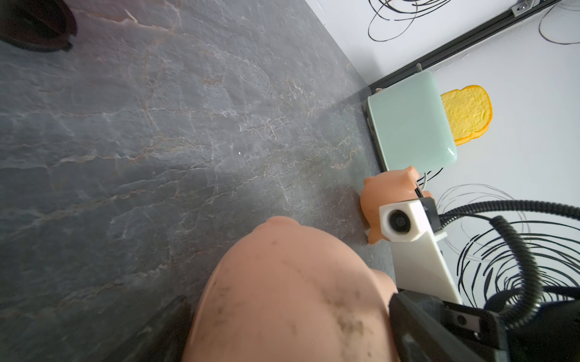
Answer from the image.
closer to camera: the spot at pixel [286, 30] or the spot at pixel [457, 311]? spot at pixel [457, 311]
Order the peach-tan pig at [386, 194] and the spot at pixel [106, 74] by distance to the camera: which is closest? spot at pixel [106, 74]
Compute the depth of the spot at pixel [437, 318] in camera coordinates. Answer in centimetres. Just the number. 14.4
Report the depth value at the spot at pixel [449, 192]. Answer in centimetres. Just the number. 61.1
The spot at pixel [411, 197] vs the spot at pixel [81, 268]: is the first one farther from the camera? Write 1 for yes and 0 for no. 1
